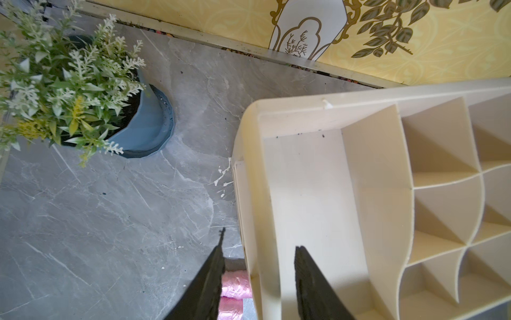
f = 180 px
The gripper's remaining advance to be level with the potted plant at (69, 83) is 0.11 metres.
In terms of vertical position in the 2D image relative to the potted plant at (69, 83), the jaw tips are further down.
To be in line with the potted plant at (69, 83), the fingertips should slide 0.17 metres to the left.
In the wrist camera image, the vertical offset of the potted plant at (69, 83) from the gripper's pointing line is 0.07 metres up.
